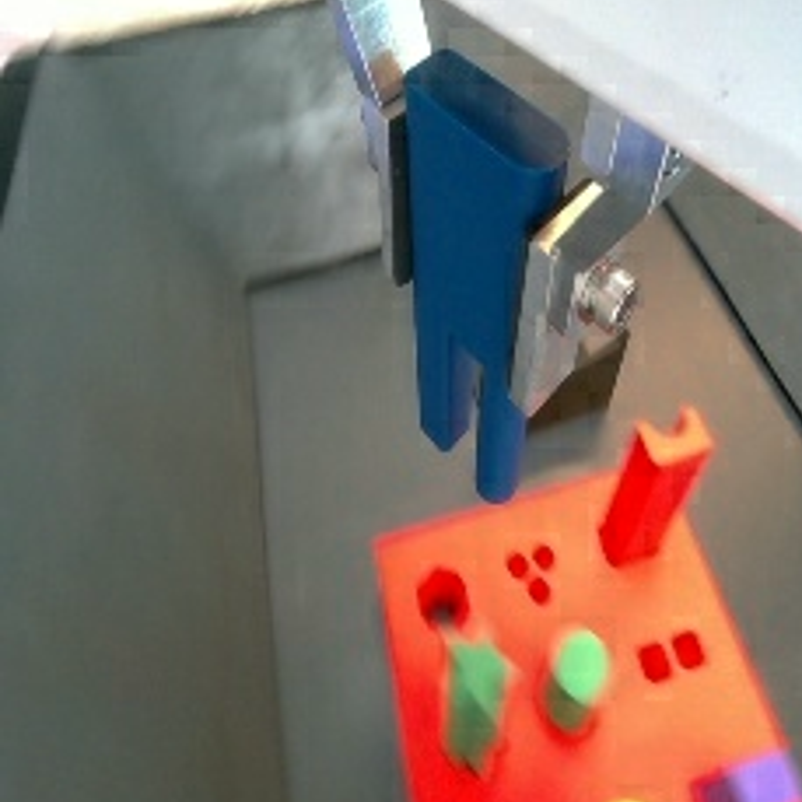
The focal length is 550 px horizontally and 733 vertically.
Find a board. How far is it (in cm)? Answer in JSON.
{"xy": [754, 691], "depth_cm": 35.3}
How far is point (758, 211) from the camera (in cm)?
57.7
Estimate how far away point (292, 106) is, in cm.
58.4
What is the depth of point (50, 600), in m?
0.310
